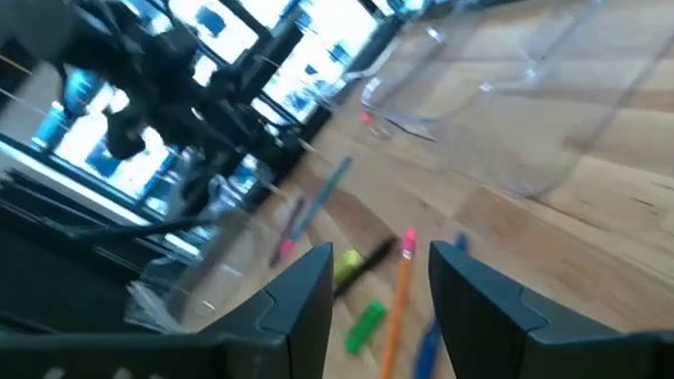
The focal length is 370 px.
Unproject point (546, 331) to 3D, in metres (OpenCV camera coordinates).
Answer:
(0.034, 0.023, 0.057)

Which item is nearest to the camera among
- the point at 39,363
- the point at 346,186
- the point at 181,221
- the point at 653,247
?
the point at 39,363

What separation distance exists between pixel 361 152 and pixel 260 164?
30.3 centimetres

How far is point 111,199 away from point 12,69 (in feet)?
3.45

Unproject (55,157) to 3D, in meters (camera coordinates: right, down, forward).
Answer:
(-2.008, -0.228, 2.690)

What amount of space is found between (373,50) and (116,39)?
0.51 m

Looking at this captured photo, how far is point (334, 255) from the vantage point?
1.434ft

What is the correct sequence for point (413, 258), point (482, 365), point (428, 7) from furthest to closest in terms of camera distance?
point (428, 7)
point (413, 258)
point (482, 365)

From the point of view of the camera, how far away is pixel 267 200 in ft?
2.44

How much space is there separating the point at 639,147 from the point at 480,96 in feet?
0.61

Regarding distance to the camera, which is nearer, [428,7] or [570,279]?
[570,279]

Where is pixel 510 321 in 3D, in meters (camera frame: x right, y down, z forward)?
(0.030, 0.023, 0.062)

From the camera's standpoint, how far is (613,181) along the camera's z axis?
233mm

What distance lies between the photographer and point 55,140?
2.67 metres

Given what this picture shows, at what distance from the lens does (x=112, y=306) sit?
2.307ft

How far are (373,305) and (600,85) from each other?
262 millimetres

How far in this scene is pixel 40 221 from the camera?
2.137ft

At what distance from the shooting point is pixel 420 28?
0.66 m

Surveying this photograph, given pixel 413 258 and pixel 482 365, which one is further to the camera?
pixel 413 258

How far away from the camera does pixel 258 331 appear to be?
0.06 meters

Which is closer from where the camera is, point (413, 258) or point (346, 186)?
point (413, 258)

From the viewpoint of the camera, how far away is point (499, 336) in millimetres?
66

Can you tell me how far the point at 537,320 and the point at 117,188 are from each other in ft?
11.43
